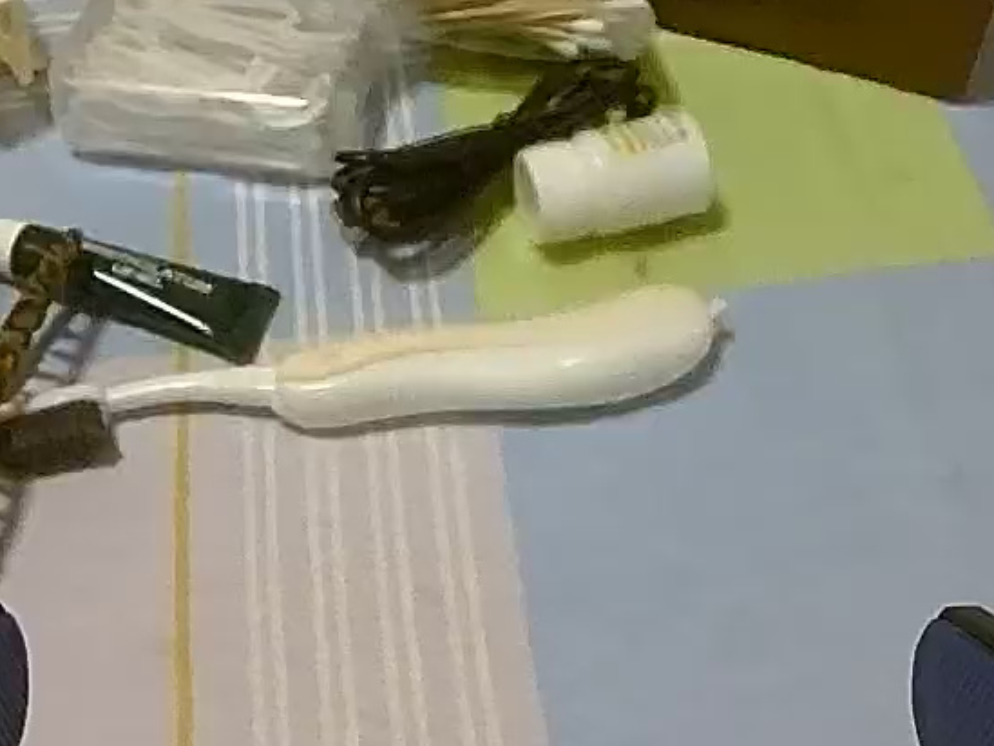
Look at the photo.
### Scanning the photo bottom row first and moving up, which gets encountered earlier, the green tube or the white bottle at <621, 169>?
The green tube

### With image x growing to the right, if the target is the green tube and the gripper is at the white bottle at <621, 169>, is the error (target x minus gripper x) positive or negative?
Negative

### In pixel coordinates, is x of the white bottle at <621, 169> minus x of the green tube negative or positive?
Positive

### If you crop this photo from the top edge downward, is the white bottle at <621, 169> the last of the two to be cut away, compared with the green tube?
No

